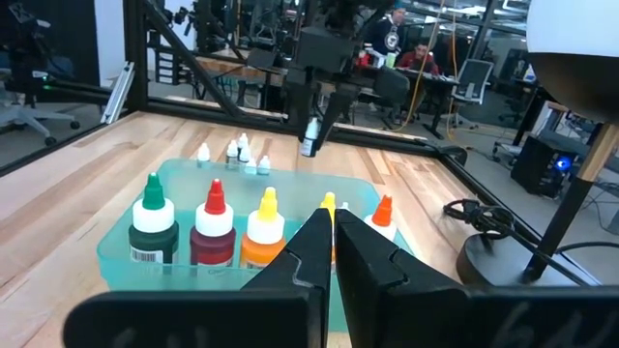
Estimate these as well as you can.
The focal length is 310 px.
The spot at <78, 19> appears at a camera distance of 2.97 m.
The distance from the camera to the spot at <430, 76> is 4.17 m.
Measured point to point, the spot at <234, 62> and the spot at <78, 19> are 2.22 m apart.
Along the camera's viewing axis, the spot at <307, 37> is 0.30 m out.
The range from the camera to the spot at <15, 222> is 0.33 m.
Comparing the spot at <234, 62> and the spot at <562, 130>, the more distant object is the spot at <562, 130>.
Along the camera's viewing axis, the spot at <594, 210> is 2.87 m out.
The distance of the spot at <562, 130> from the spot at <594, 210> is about 1.00 m.
